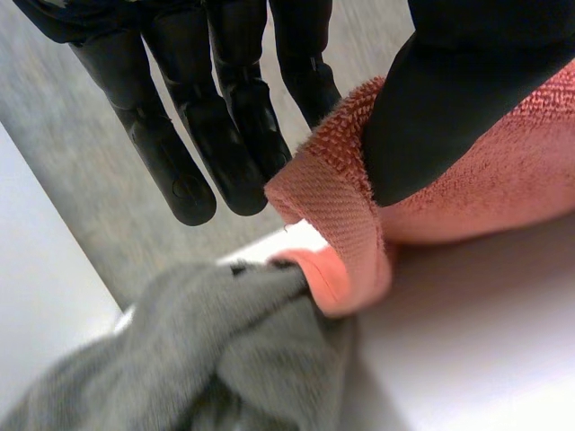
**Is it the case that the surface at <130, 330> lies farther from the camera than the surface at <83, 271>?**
no

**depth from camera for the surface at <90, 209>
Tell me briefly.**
About 22.3in.

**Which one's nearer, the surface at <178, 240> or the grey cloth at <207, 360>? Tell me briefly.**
The grey cloth at <207, 360> sits closer.

